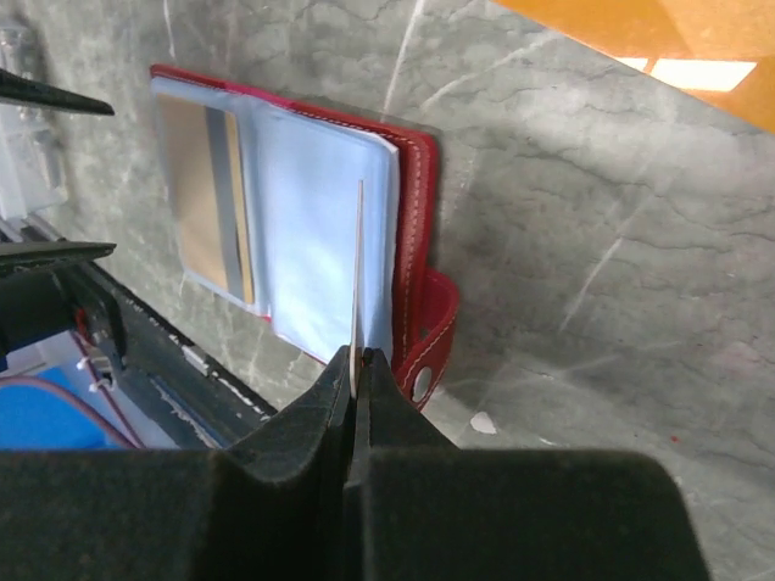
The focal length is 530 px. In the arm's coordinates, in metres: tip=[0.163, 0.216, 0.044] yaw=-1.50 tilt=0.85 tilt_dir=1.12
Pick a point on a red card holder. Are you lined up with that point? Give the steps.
Red card holder: pixel (423, 289)
Going straight down, the gripper lands at: (431, 316)
Offset right in the picture ≈ -0.003 m
Offset up in the picture ≈ 0.009 m
Picture right, in the arm's axes = (cos(yaw), sin(yaw)) = (cos(-1.50), sin(-1.50)) = (0.071, -0.997)
Picture up, in the arm's axes = (-sin(yaw), cos(yaw)) = (0.997, 0.071)
Move = offset right · picture right + offset up · picture up = -0.003 · (0.071, -0.997) + 0.009 · (0.997, 0.071) = (0.009, 0.004) m
Target = tip + move = (0.163, 0.216) + (0.009, 0.004) = (0.172, 0.220) m
Length of the move = √(0.009² + 0.004²) = 0.010 m
Lined up (within 0.02 m)? 0.010 < 0.02, so yes
